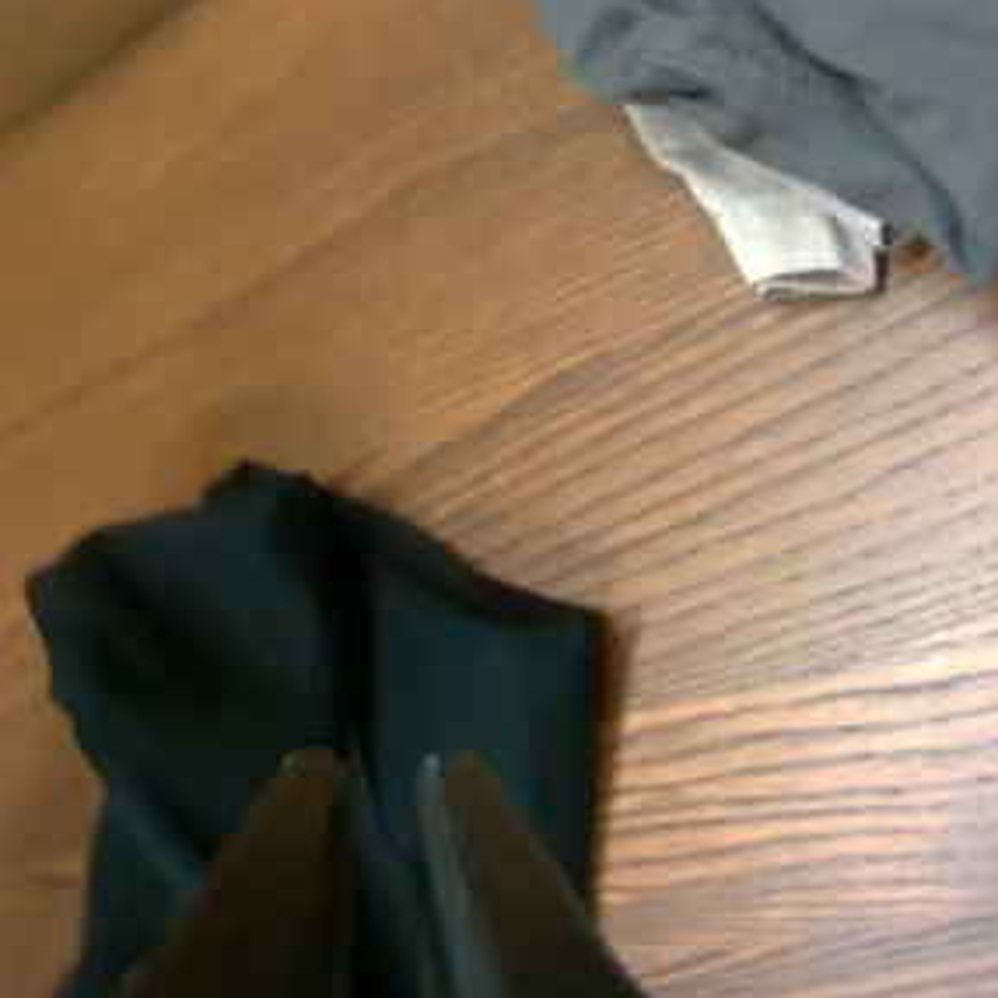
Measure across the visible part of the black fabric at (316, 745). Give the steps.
Physical size ~ 17.9 cm
Endpoints: (83, 748), (598, 742)
Apparent size = sqrt((598 - 83)**2 + (748 - 742)**2) = 515 px
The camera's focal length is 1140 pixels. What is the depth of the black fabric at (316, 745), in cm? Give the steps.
Distance = focal length * physical size / apparent size = 1140 * 17.9 / 515 = 39.6 cm
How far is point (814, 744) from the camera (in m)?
0.34
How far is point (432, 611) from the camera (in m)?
0.39
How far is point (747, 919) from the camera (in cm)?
34.0
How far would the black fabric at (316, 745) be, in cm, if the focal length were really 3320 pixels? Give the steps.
Distance = focal length * physical size / apparent size = 3320 * 17.9 / 515 = 115.4 cm
